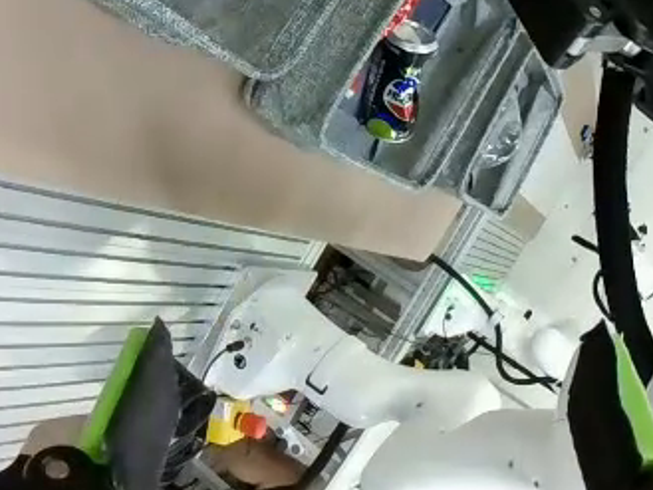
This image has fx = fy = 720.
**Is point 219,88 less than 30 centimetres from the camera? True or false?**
false

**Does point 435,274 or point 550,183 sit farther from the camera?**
point 550,183

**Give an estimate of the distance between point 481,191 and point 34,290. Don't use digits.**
sixty-eight centimetres

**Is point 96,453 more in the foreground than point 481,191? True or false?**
true

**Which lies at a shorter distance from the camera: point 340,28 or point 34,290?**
point 340,28

